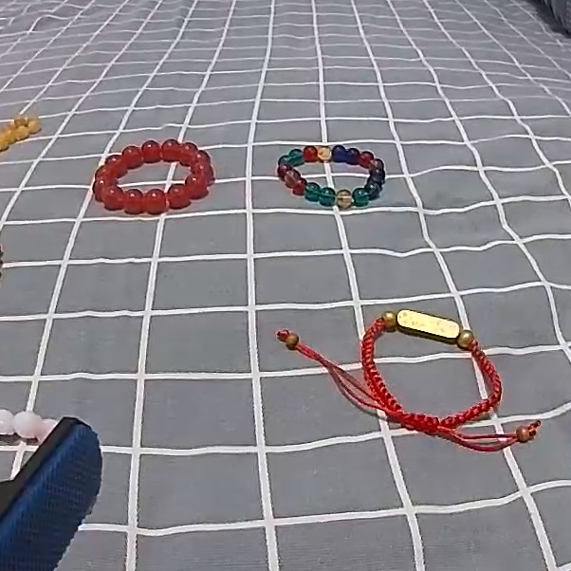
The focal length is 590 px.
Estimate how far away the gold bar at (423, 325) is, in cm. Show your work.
True size ≈ 3.0 cm
Edges: (395, 318), (459, 334)
Size in the image = √((459 - 395)² + (334 - 318)²) = 66 px
Depth = focal length × true size / size in the image = 590 × 3.0 / 66 = 26.8 cm
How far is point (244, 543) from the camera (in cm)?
18.2
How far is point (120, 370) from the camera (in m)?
0.237
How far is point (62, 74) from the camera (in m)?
0.486
